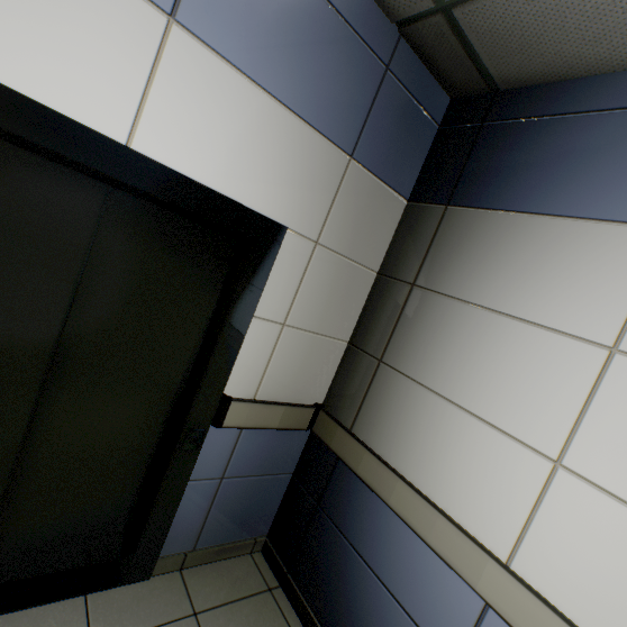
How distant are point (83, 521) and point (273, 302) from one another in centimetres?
150

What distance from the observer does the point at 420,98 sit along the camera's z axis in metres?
2.12

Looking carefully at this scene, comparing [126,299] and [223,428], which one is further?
[223,428]

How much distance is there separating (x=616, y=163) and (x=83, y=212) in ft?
7.31

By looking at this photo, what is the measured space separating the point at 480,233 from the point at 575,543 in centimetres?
141

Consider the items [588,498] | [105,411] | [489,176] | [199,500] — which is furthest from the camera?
[199,500]

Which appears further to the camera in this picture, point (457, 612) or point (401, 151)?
point (401, 151)

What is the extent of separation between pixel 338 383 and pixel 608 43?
83.5 inches

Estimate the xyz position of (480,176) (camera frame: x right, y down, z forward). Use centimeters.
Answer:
(92, -76, 198)

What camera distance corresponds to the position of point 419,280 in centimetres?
211

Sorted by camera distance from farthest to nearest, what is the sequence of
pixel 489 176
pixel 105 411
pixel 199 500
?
pixel 199 500
pixel 489 176
pixel 105 411

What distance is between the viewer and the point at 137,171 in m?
1.39

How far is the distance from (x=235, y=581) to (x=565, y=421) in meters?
2.10

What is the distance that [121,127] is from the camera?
135 centimetres

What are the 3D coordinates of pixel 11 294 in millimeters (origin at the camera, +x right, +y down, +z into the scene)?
(-1168, -72, 1405)

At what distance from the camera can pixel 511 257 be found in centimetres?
175

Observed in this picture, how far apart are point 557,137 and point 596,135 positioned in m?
0.16

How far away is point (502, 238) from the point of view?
181 centimetres

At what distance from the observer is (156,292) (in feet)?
5.64

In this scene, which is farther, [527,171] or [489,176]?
[489,176]

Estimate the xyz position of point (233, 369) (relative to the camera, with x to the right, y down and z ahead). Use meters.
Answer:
(-0.44, 0.30, 1.97)

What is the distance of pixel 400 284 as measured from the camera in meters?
2.21

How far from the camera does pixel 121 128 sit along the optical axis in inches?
53.2
